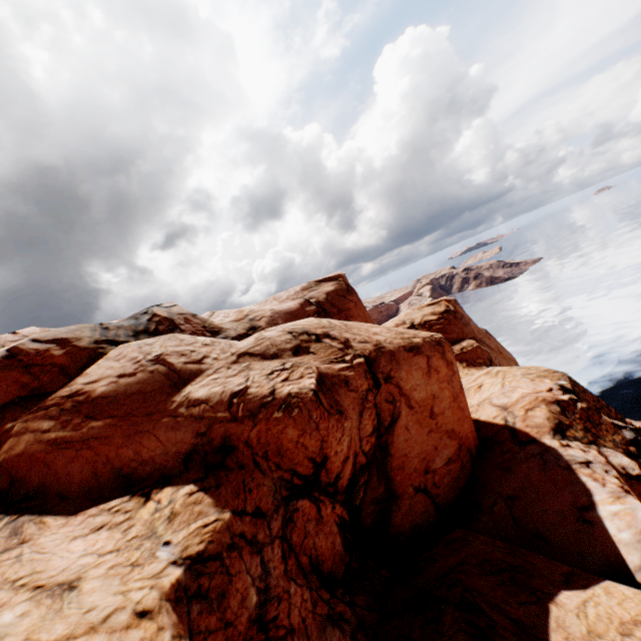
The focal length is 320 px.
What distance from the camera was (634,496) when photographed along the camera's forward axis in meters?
13.7

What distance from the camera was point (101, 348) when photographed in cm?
1638

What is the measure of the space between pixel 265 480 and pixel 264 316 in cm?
1235

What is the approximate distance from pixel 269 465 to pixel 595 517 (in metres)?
14.2

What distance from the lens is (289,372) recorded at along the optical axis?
14.6 metres

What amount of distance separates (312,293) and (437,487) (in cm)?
1604

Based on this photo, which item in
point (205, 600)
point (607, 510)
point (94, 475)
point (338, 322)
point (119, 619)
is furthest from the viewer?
point (338, 322)

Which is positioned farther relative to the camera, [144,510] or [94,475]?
[94,475]

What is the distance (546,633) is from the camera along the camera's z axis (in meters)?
9.32

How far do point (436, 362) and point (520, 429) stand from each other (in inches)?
253

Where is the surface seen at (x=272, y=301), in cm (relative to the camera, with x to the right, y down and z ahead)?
(-395, -154, 2661)

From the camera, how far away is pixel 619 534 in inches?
508

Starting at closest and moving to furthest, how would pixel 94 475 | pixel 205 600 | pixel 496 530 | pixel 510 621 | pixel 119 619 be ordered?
pixel 119 619 → pixel 205 600 → pixel 510 621 → pixel 94 475 → pixel 496 530

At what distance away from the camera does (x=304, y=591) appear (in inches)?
397

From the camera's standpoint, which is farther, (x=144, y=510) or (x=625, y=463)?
(x=625, y=463)

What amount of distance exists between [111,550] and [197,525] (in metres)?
2.21

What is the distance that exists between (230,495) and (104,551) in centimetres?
366

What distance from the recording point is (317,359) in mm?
15922

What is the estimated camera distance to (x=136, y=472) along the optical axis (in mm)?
11742

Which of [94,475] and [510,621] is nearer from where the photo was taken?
[510,621]

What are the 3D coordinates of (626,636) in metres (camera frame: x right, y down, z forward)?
(8.81, 9.10, 9.23)

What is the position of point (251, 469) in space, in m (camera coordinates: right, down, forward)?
(-2.59, 5.61, 12.09)

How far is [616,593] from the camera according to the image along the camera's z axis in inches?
428
